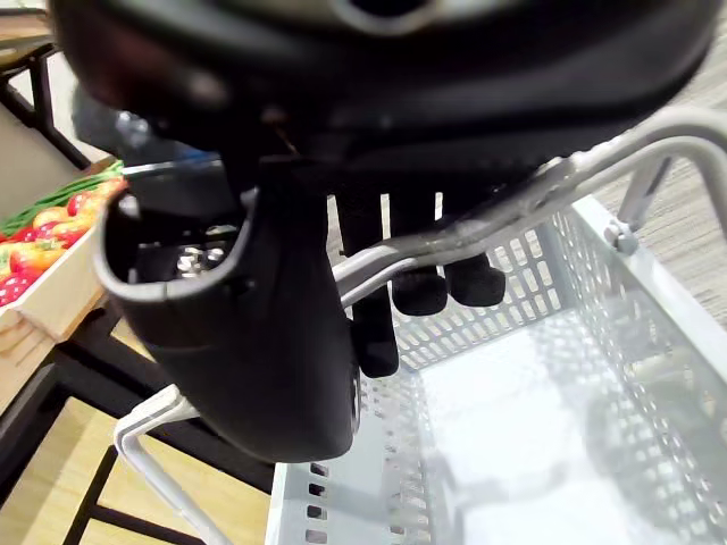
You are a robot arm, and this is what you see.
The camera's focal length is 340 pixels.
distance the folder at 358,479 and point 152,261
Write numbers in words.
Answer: No folder visible
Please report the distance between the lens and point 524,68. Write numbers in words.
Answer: Five centimetres
